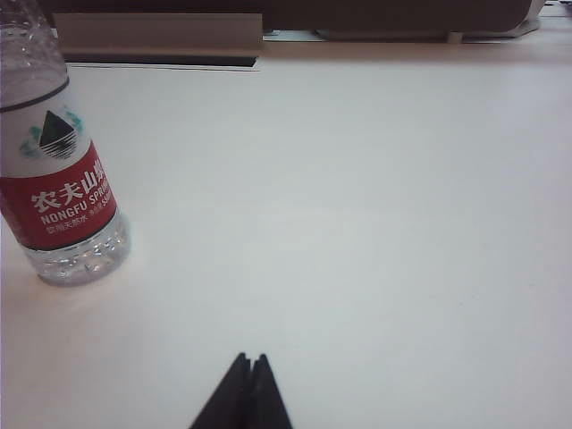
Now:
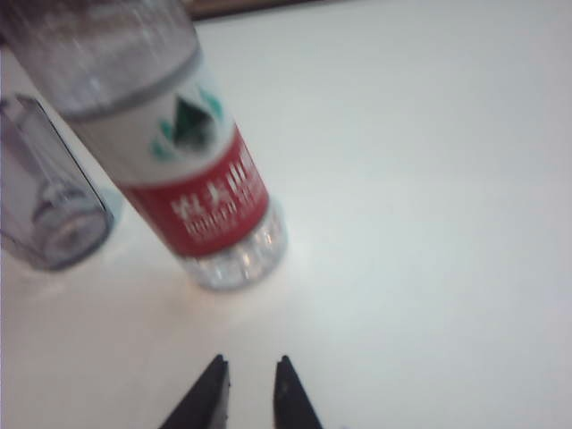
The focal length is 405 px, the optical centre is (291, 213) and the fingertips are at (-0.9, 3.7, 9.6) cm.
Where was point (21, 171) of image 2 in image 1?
out of view
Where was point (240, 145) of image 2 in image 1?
[95, 157]
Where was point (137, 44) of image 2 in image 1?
[22, 69]
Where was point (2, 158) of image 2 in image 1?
out of view
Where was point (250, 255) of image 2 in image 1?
[96, 252]
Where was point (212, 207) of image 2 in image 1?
[66, 202]
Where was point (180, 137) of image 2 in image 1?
[46, 143]
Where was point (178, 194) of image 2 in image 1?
[38, 189]
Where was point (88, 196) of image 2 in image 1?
out of view
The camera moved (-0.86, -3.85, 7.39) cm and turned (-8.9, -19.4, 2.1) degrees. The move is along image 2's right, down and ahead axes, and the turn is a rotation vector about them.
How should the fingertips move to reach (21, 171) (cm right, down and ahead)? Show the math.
Match in image 1: out of view, so can't triangulate
Estimated depth ≈ 24.7 cm
Right of the camera ≈ -16.3 cm
Down from the camera ≈ -2.5 cm
Offset = (right, down, depth) - fingertips = (-16.3, -2.5, 24.7) - (-0.9, 3.7, 9.6) = (-15.4, -6.2, 15.1) cm
Would closing now pinch that exact spot? no
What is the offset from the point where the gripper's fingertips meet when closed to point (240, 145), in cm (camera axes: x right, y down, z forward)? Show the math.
Match in image 1: (95, 157)
Lens distortion: small
Without the rotation = (95, 157) rotated by (8.9, 19.4, -2.1) degrees = (239, 104)
Disparity in y = 104 - 145 = -41 px
Pixels from centre = 104 - 213 = -109 px
Depth = (focal length * move down - pixels from centre * move ahead) / disparity = (405 * (-3.85) - (-109) * 7.39) / (-41) = (-1559.25 - (-805.51)) / (-41) = -753.74 / (-41) = 18.4 cm
Right of the camera = (x - centre x) * depth / focal length = (240 - 291) * 18.4 / 405 = -2.3 cm
Down from the camera = (y - centre y) * depth / focal length = (145 - 213) * 18.4 / 405 = -3.1 cm
Offset = (right, down, depth) - fingertips = (-2.3, -3.1, 18.4) - (-0.9, 3.7, 9.6) = (-1.4, -6.8, 8.8) cm
Would closing now pinch that exact spot? no
